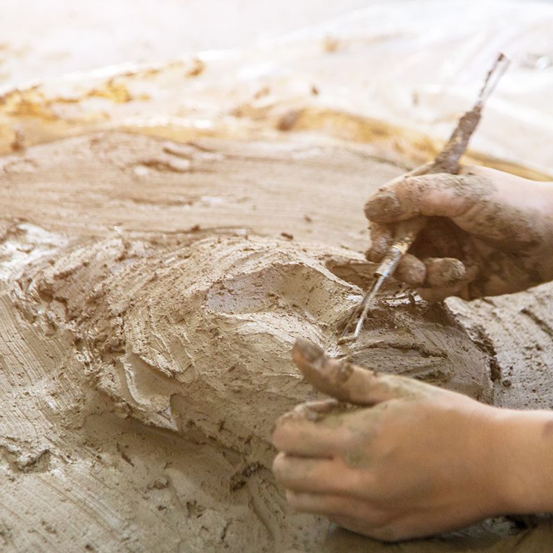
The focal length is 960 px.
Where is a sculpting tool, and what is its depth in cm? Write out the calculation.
Pixel: (419, 222)
Opposite edges: (343, 343), (505, 56)
Size in the image = √((505 − 343)² + (343 − 56)²) = 330 px
Real size ≈ 18.0 cm
Distance = focal length × real size / size in the image = 960 × 18.0 / 330 = 52.4 cm
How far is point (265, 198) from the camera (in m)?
0.65
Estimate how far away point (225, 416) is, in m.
0.47
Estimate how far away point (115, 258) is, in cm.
56.9
